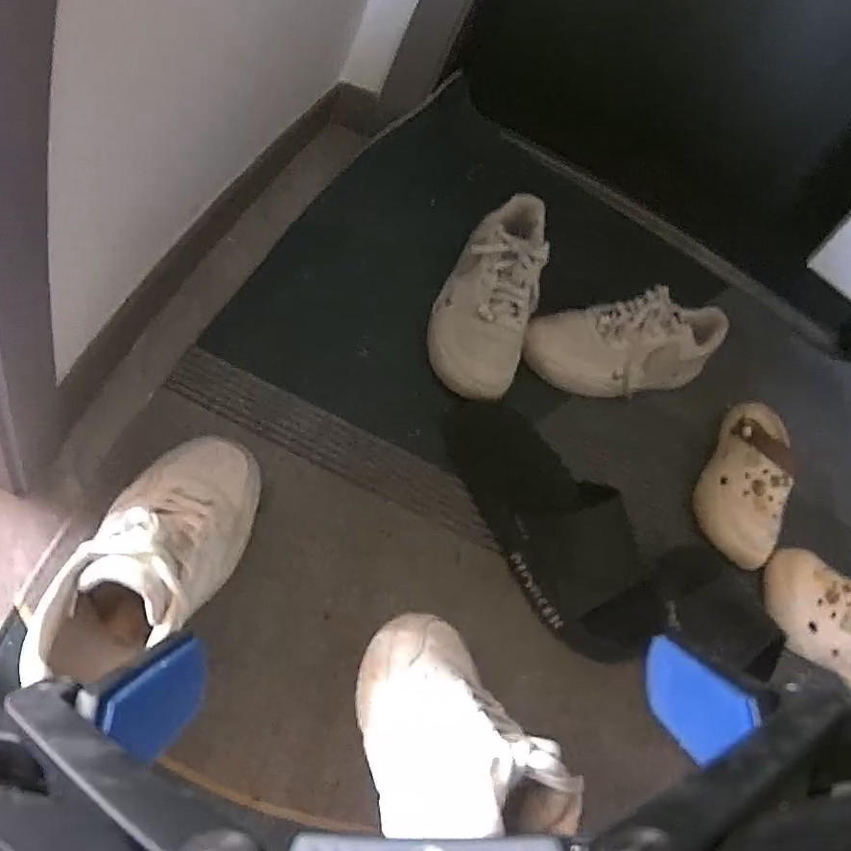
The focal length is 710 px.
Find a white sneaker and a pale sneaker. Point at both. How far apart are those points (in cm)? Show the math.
White sneaker: pixel (478, 320), depth ~ 74.8 cm
Pale sneaker: pixel (643, 342), depth ~ 80.3 cm
Offset across the image ~ 19.8 cm
Depth offset = 80.3 - 74.8 = 5.5 cm
Distance = sqrt(offset across the image**2 + depth offset**2) = sqrt(19.8**2 + 5.5**2) = 20.5 cm
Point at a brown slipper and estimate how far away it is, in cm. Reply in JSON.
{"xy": [835, 619], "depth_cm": 71.1}
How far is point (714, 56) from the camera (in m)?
0.915
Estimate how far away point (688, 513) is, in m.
0.791
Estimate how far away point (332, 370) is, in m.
0.705
